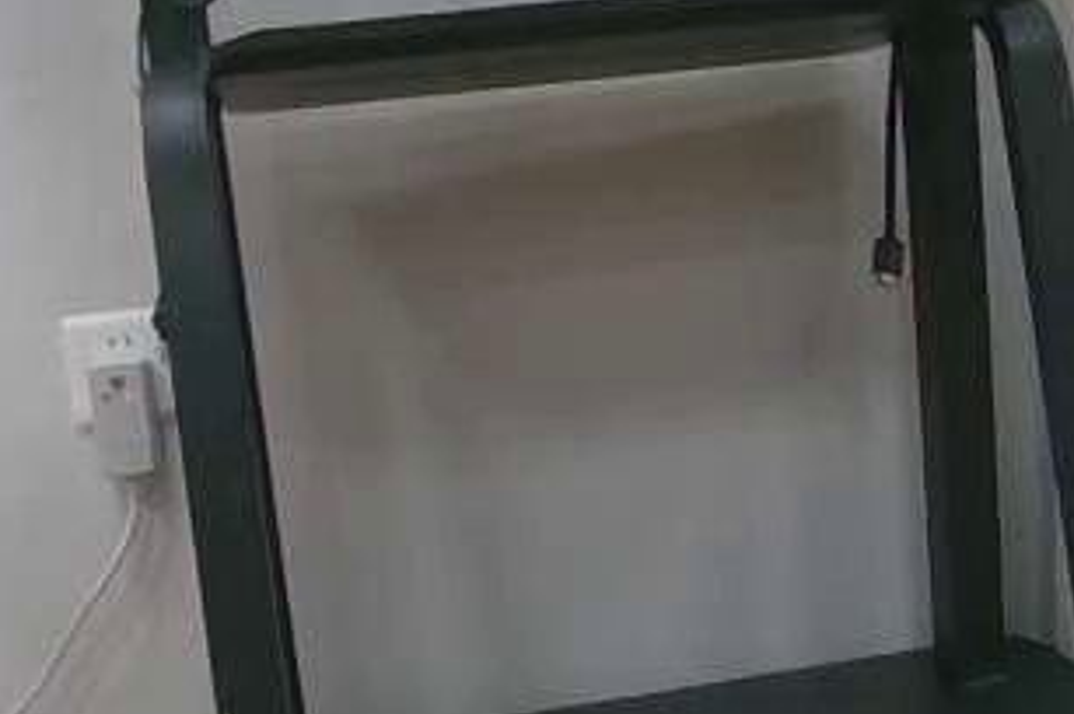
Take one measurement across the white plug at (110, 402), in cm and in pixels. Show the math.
Actual size ≈ 12.2 cm
Edge pixels: (110, 313), (110, 474)
Apparent size = 474 − 313 = 161 px
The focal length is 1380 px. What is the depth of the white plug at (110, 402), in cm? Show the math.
Distance from the camera = focal length × actual size / apparent size = 1380 × 12.2 / 161 = 104.6 cm
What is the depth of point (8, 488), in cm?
105.5
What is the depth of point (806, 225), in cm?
108.4
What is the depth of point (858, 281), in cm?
109.7
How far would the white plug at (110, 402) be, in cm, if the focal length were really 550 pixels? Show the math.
Distance from the camera = focal length × actual size / apparent size = 550 × 12.2 / 161 = 41.7 cm
